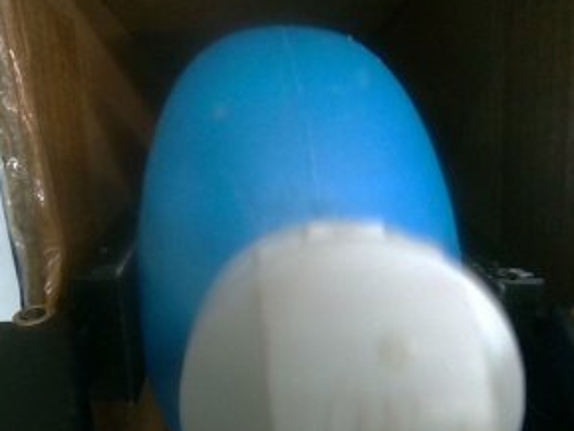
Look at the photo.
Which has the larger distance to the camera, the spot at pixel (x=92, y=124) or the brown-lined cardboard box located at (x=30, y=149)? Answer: The spot at pixel (x=92, y=124)
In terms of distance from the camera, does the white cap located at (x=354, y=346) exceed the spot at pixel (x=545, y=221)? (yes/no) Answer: No
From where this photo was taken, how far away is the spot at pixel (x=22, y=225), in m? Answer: 0.062 meters
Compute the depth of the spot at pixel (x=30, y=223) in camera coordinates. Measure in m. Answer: 0.062 meters
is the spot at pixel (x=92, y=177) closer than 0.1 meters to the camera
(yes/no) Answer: Yes
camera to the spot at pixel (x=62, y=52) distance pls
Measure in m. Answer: 0.079 meters
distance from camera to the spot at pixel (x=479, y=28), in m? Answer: 0.106 meters
